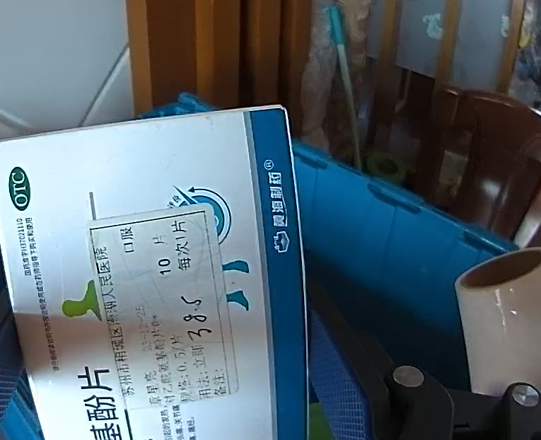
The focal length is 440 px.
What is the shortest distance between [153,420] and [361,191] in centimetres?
41.0

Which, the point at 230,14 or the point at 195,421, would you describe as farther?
the point at 230,14

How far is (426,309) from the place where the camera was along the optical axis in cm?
47.5

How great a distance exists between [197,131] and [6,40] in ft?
2.20

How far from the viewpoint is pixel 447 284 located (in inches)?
17.65

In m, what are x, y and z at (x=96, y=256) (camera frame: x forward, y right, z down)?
(0.090, -0.037, 0.008)

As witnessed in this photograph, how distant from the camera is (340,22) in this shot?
1.08 m

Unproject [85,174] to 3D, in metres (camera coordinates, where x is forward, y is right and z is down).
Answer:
(0.088, -0.039, -0.009)

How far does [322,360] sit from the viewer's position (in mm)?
101

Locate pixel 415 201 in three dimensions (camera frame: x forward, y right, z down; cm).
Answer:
(44.6, 15.4, -1.6)

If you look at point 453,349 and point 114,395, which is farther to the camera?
point 453,349

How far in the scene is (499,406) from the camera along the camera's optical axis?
3.14 inches

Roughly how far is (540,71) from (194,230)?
12.425 feet

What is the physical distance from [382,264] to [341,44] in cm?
80.7

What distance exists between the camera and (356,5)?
108.6 centimetres

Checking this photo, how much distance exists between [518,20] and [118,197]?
141.0 cm

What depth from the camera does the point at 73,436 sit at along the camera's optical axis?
92 millimetres

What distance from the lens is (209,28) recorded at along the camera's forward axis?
744 mm

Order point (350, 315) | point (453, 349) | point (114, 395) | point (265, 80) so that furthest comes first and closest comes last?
point (265, 80), point (350, 315), point (453, 349), point (114, 395)

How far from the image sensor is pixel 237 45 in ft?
2.66

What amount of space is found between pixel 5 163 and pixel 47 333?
0.04 meters

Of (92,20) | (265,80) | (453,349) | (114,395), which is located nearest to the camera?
(114,395)

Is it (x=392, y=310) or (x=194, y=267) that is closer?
(x=194, y=267)
